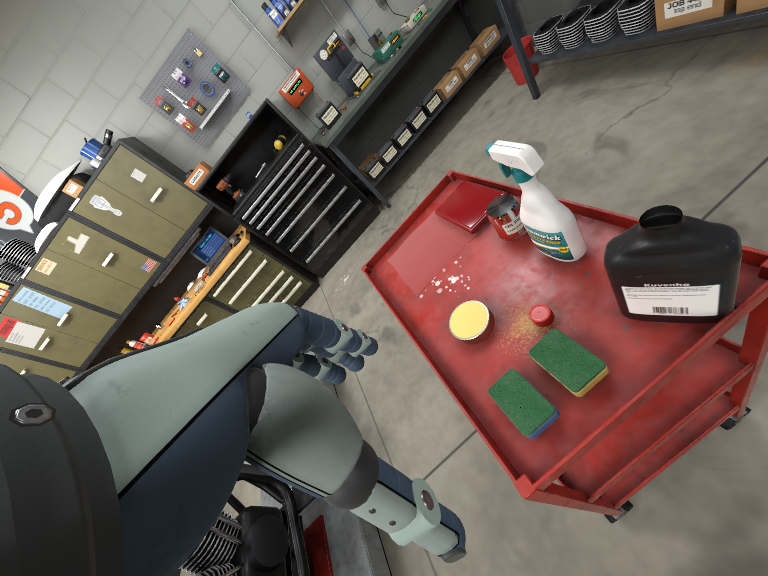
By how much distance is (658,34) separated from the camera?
1467 mm

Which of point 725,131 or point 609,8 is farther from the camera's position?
point 609,8

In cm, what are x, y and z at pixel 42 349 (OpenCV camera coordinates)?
(-325.1, 58.5, 272.1)

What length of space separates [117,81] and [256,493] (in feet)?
11.419

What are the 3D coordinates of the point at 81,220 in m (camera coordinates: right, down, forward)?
(-2.543, -0.568, 2.404)

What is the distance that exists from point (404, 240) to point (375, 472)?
94.2 centimetres

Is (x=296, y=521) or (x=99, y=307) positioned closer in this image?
(x=296, y=521)

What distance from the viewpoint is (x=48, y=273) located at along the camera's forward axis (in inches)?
98.06

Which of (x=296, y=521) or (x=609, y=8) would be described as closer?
(x=296, y=521)

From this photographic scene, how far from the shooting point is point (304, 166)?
102.73 inches

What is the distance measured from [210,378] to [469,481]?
4.955 feet

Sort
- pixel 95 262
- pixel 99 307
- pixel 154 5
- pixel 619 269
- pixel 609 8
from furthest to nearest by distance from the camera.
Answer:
pixel 99 307
pixel 95 262
pixel 154 5
pixel 609 8
pixel 619 269

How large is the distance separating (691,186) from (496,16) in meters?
2.721

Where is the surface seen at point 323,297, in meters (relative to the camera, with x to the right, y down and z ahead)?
(-0.636, 0.100, 3.005)

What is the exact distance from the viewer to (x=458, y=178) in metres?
0.968

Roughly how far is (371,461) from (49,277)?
3.804 m

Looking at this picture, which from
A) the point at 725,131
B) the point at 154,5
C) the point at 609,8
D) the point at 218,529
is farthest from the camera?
the point at 154,5

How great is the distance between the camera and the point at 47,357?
2.798 metres

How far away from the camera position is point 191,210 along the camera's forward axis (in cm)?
265.6

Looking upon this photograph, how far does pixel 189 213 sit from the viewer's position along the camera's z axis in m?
2.661

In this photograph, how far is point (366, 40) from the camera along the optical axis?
9.314ft

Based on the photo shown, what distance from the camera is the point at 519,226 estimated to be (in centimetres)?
65.9

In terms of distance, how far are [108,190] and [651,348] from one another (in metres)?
3.440
